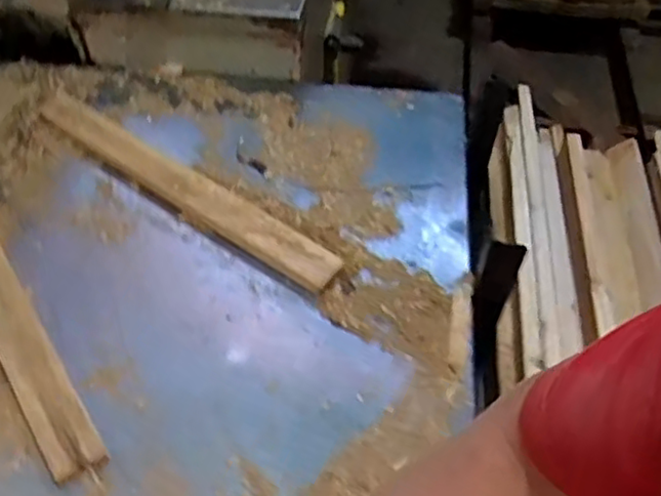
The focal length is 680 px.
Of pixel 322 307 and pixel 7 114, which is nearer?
pixel 322 307

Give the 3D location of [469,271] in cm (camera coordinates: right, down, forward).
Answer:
(16.5, 2.7, 80.5)

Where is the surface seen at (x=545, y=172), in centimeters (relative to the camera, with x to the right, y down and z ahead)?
(29.7, -10.4, 94.4)

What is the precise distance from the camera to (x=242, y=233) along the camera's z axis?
2.701 ft

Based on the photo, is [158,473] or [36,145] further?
[36,145]

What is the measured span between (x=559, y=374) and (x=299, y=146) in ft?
2.20

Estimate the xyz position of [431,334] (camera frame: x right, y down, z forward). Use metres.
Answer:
(0.110, 0.094, 0.738)

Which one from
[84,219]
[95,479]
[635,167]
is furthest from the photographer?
[635,167]

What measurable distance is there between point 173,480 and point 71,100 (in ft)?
2.07

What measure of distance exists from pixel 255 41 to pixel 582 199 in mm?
532

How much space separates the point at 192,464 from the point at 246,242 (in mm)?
285

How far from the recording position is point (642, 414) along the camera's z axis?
0.896ft

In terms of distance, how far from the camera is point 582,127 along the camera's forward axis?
2.27m

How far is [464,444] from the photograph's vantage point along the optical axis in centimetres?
37.7

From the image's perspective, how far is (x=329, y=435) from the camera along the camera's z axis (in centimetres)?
65.2

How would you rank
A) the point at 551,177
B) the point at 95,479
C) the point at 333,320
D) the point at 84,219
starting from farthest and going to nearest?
the point at 551,177 → the point at 84,219 → the point at 333,320 → the point at 95,479

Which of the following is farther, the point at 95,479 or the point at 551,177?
the point at 551,177

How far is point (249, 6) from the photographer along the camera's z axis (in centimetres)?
103.0

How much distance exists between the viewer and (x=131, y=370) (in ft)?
2.29

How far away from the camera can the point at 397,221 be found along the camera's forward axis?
2.859 ft

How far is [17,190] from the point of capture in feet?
2.92

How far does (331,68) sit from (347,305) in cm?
79.7

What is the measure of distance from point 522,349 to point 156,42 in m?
0.73
